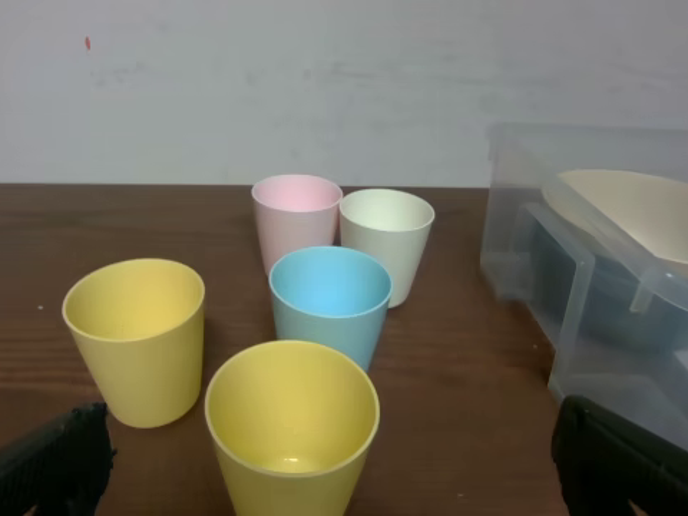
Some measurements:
Would the yellow cup seen at (134,308) be in the half of this photo touching the neighbouring image if the neighbour went on the right? -> no
Tallying items from right to left across the image, does the blue cup seen at (330,284) get tallied before the yellow cup seen at (134,308)? -> yes
